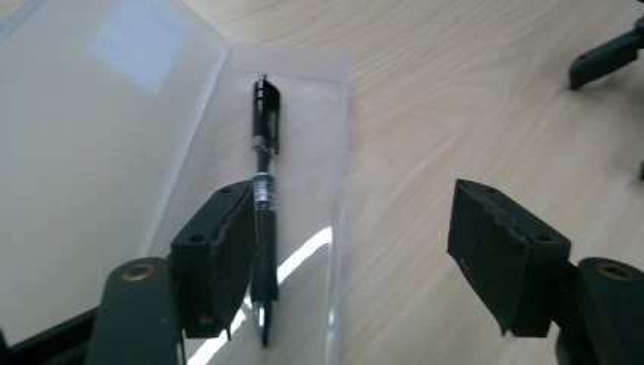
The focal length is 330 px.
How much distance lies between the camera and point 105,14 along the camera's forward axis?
0.144m

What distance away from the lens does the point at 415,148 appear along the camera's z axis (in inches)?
7.52

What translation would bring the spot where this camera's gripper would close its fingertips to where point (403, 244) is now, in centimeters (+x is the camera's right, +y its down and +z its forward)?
(2.9, 2.2, 4.4)

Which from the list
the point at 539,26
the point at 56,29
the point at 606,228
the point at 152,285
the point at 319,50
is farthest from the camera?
the point at 539,26

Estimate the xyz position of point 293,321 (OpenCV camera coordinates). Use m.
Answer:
(-0.011, 0.056, 0.133)

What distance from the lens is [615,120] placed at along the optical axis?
0.222 metres

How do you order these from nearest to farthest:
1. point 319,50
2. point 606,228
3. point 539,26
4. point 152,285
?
point 152,285
point 606,228
point 319,50
point 539,26

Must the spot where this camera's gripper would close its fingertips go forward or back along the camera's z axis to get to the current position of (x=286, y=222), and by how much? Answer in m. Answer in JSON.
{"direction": "forward", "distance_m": 0.044}

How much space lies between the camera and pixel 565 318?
0.212 ft

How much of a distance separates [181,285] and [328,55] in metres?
0.170

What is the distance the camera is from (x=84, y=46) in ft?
0.437

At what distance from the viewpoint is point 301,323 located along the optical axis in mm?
133

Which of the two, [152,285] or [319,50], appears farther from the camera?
[319,50]

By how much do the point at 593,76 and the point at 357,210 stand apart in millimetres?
201

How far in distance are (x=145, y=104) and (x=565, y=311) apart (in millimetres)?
163

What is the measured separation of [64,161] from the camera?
117mm

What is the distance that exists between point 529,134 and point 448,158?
0.063 metres

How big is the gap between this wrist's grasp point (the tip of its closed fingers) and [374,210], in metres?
0.055

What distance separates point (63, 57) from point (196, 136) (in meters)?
0.060

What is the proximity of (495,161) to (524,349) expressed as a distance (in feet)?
0.328

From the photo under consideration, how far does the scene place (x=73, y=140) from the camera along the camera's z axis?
12.1 centimetres

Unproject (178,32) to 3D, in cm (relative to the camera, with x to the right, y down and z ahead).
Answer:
(-7.6, -7.9, 17.3)

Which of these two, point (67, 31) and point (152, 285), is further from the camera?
point (67, 31)

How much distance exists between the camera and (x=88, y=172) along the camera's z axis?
4.81 inches

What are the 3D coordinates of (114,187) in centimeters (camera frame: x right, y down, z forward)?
(-8.1, 0.2, 12.9)

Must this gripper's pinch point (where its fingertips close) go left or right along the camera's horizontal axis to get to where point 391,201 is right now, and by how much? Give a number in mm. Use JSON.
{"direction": "right", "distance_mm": 26}

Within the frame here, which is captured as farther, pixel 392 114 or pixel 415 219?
pixel 392 114
